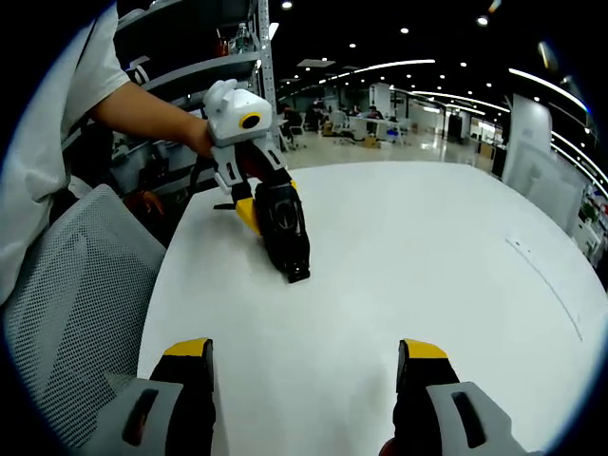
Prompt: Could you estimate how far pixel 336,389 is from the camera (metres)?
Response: about 0.122 m

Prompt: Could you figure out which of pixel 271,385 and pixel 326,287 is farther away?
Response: pixel 326,287

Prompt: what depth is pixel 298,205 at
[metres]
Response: about 0.224 m

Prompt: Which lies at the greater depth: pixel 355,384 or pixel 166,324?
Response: pixel 166,324

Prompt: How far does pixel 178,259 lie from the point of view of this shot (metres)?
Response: about 0.262 m

